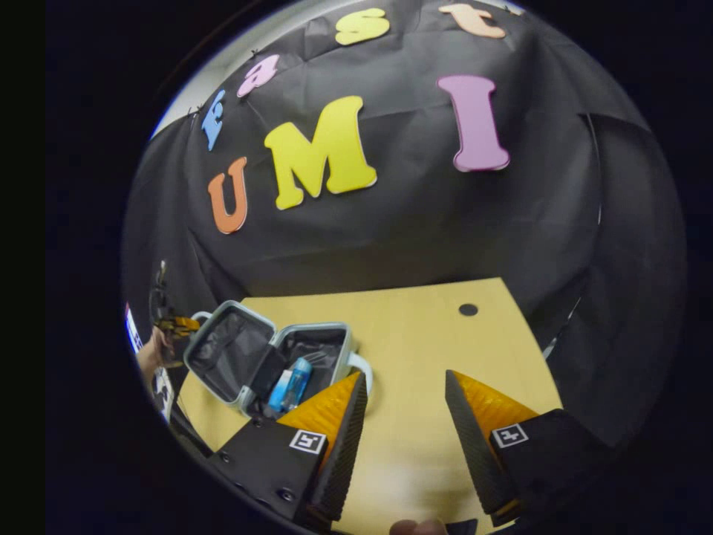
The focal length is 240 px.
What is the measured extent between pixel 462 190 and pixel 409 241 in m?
0.246

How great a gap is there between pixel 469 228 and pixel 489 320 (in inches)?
12.82

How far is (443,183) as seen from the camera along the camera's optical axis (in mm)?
643

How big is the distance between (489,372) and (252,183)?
990 millimetres

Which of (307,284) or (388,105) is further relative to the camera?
(307,284)

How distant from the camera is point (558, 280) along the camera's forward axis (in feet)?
2.249

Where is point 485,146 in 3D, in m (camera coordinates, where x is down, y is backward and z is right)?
(-0.406, -0.548, 0.343)

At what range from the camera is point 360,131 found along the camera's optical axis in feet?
2.079

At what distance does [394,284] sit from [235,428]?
0.733 meters

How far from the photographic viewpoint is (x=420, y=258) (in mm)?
775

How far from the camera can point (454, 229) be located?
0.701 meters

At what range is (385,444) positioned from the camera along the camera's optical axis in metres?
0.326

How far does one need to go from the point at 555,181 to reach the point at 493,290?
0.469m

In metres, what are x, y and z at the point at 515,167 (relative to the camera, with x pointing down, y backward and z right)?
(-0.359, -0.560, 0.453)

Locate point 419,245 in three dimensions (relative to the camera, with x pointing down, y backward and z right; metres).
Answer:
(-0.082, -0.754, 0.197)

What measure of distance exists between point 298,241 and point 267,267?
0.688 ft

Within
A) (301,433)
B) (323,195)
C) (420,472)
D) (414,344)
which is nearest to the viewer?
(301,433)

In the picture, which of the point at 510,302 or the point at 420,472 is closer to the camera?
the point at 420,472

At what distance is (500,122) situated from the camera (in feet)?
1.637

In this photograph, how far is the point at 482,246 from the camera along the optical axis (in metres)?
0.705

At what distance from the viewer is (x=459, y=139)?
1.841ft

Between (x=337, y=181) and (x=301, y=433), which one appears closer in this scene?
(x=301, y=433)

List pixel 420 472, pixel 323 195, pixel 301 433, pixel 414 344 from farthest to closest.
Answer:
pixel 323 195 → pixel 414 344 → pixel 420 472 → pixel 301 433
